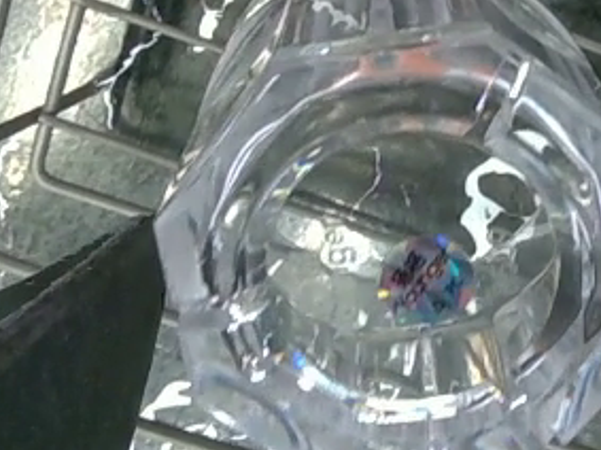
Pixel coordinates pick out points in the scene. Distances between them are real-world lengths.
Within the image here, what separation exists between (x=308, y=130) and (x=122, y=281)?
0.141ft

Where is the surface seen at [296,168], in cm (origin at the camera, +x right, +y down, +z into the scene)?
(0.0, -0.7, 10.6)

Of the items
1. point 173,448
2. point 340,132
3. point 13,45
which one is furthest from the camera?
point 173,448

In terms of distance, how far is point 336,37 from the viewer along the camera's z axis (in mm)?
109

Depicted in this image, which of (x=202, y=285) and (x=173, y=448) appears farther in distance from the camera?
(x=173, y=448)

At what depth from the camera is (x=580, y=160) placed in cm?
10.4

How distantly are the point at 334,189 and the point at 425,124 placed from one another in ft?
0.049

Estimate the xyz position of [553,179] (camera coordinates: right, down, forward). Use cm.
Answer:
(3.3, -0.6, 10.5)

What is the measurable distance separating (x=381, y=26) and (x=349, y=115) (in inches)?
0.58

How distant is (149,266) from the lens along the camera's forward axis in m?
0.141

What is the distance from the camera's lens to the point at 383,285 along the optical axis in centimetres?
11.3

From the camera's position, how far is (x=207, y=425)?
0.847 ft

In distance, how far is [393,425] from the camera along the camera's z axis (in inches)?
4.59

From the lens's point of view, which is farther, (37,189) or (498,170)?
(37,189)

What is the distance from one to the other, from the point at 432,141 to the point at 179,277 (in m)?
0.037

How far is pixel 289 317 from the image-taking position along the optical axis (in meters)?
0.114

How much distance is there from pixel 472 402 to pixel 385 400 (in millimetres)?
12

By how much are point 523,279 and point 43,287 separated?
65 millimetres

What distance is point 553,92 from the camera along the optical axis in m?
0.102

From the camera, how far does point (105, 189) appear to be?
23.3 centimetres

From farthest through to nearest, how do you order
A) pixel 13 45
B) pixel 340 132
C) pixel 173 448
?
pixel 173 448
pixel 13 45
pixel 340 132

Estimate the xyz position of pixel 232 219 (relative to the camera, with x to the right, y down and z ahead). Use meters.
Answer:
(-0.008, -0.001, 0.110)

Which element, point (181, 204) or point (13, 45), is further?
point (13, 45)
